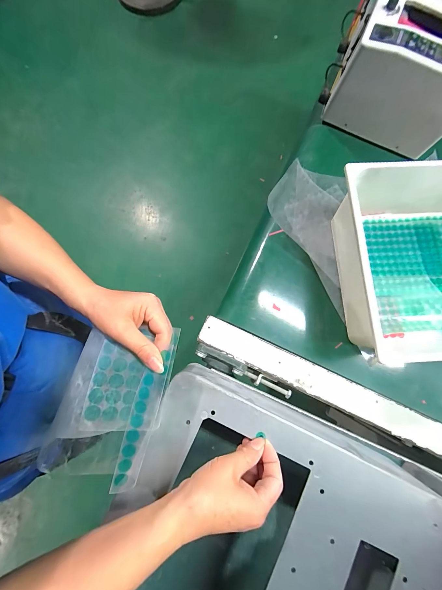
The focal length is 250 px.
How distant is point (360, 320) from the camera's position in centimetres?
38.8

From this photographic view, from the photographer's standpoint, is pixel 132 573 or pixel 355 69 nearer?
pixel 132 573

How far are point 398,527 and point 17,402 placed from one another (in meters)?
0.451

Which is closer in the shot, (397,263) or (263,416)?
(263,416)

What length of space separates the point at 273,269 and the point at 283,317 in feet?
0.294

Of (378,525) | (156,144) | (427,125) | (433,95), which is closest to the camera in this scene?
(378,525)

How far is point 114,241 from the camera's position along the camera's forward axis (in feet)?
4.420

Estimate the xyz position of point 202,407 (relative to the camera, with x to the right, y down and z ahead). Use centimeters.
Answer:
(-2.1, 12.8, 28.9)

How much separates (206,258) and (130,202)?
0.480 m

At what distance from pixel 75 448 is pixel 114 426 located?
3.7 cm

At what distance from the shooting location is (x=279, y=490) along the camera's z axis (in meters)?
0.244

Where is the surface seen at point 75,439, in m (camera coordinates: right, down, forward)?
(-0.139, 0.138, 0.241)

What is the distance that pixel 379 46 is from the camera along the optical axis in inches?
15.05

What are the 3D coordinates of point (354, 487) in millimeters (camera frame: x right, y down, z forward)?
(146, 209, 275)

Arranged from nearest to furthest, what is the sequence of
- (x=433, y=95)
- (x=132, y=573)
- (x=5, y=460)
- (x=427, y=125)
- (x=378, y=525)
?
1. (x=132, y=573)
2. (x=378, y=525)
3. (x=5, y=460)
4. (x=433, y=95)
5. (x=427, y=125)

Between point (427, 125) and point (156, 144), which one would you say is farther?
point (156, 144)

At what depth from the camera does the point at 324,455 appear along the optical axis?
0.921ft

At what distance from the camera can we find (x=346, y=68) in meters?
0.422

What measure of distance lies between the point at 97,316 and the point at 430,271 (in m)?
0.526

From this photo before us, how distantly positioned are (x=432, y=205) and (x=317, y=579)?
566 millimetres

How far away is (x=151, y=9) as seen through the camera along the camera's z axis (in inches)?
60.12

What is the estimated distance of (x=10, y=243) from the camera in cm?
25.7

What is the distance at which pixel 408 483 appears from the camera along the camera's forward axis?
27.6 cm
